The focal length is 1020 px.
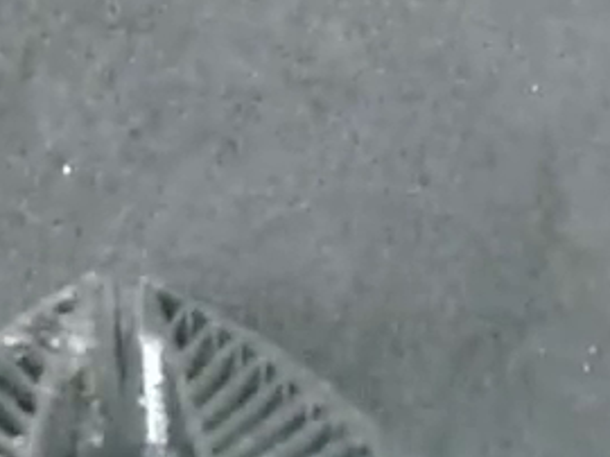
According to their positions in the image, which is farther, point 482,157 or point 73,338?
point 482,157

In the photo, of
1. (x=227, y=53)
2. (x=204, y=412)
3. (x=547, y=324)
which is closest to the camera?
(x=204, y=412)

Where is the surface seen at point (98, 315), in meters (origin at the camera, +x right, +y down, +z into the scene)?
(-0.025, 0.011, 0.124)

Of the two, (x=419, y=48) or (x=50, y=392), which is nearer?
(x=50, y=392)

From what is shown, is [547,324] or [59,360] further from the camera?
[547,324]

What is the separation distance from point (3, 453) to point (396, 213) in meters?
0.087

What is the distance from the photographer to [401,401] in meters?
0.166

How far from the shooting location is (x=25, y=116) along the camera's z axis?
144 mm

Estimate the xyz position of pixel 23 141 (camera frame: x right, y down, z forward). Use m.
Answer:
(-0.040, -0.012, 0.144)

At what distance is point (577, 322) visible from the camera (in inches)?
7.16

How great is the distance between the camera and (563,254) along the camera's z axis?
7.17 inches

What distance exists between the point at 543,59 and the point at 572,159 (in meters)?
0.018

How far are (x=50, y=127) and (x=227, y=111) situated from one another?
0.091ft

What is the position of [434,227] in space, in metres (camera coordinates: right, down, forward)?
(0.021, 0.000, 0.172)

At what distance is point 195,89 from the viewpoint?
155 millimetres

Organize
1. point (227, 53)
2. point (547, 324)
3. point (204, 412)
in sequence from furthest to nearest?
point (547, 324) → point (227, 53) → point (204, 412)

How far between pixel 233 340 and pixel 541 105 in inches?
3.52

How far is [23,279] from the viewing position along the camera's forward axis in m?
0.142

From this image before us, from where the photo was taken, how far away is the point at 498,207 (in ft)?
0.582

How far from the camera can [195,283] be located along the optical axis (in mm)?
153

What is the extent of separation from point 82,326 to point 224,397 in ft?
0.069

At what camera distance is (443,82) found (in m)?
0.175

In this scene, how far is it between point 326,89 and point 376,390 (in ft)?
0.158
